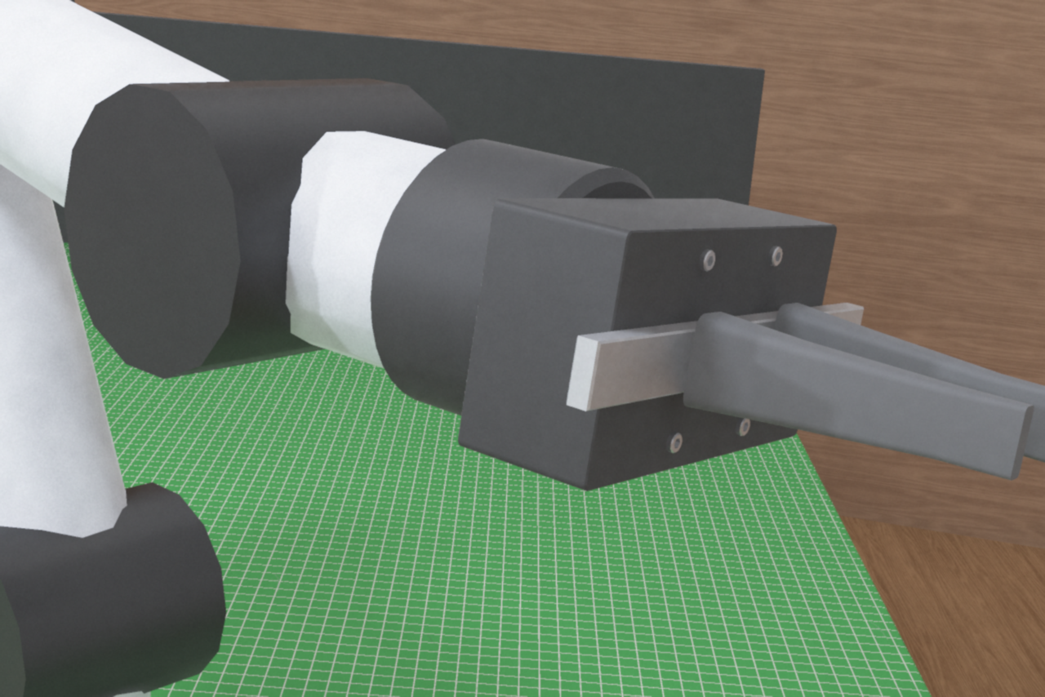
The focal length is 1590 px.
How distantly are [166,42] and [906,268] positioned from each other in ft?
5.52

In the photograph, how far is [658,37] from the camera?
3019mm

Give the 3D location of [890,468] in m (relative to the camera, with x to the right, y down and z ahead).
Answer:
(0.716, 0.235, 3.105)

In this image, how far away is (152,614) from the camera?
59.9 cm

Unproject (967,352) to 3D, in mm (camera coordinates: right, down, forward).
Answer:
(843, 7, 3016)

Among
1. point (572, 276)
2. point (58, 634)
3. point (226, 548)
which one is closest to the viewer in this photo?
point (572, 276)

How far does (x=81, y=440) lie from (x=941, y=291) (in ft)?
8.48

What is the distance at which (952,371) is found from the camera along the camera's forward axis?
14.31 inches

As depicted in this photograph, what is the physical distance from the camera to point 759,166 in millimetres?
3030

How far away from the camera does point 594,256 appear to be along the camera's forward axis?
0.34m

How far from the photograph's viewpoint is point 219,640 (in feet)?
2.06

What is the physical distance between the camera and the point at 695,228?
0.36 m

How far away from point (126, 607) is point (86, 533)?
32 mm

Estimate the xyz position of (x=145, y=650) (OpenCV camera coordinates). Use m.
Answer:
(-0.142, 0.113, 0.599)

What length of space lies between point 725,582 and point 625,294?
71.1cm

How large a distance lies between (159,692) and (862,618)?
43.2cm

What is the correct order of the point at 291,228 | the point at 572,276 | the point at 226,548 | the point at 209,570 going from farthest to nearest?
1. the point at 226,548
2. the point at 209,570
3. the point at 291,228
4. the point at 572,276

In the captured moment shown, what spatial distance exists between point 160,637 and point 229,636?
297mm

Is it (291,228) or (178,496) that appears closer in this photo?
(291,228)

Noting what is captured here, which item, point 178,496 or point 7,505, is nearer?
point 7,505

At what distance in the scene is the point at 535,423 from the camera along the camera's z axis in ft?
1.17

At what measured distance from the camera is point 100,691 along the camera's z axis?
1.939 feet

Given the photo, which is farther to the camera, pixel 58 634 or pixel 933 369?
pixel 58 634
